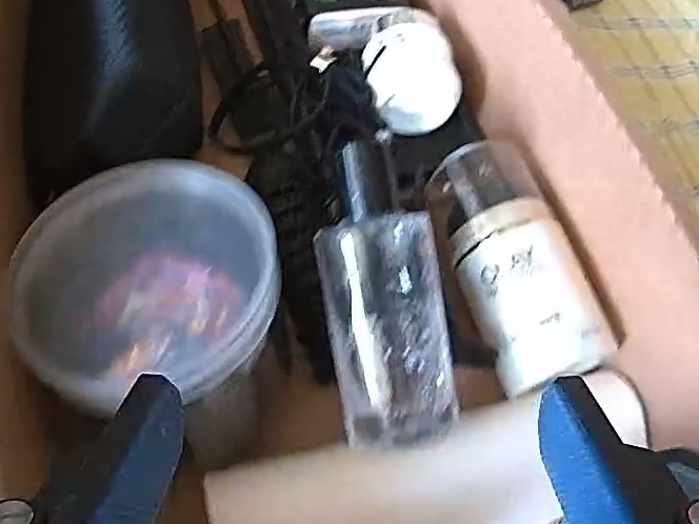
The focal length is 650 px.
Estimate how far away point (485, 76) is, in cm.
28.9
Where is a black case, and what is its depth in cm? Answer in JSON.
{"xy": [111, 49], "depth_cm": 22.3}
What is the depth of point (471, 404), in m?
0.231
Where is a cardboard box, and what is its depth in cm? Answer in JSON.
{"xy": [595, 133], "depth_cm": 22.9}
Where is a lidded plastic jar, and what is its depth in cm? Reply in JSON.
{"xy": [146, 282], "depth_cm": 17.9}
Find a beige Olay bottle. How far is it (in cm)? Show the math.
Pixel: (522, 282)
Edge pixels: (460, 289), (568, 239)
Size in pixels = sqrt((568 - 460)^2 + (289 - 239)^2) = 119 px
Physical size: about 4.5 cm
Distance from the camera = focal length * physical size / size in pixels = 650 * 4.5 / 119 = 24.6 cm
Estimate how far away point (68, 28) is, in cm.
24.3
